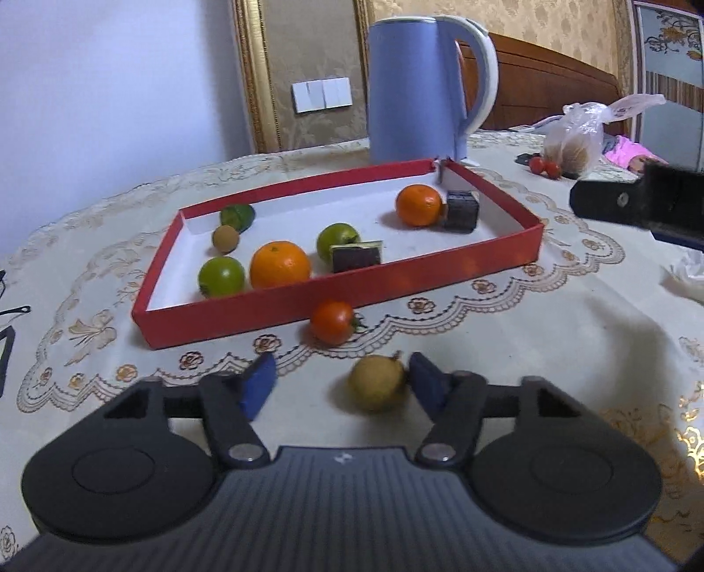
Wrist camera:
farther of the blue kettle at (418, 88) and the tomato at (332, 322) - The blue kettle
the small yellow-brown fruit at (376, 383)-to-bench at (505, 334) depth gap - 4 cm
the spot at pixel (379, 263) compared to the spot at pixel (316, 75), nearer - The spot at pixel (379, 263)
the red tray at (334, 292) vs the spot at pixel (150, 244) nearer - The red tray at (334, 292)
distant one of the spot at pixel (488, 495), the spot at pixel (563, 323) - The spot at pixel (563, 323)
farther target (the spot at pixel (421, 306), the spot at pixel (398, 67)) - The spot at pixel (398, 67)
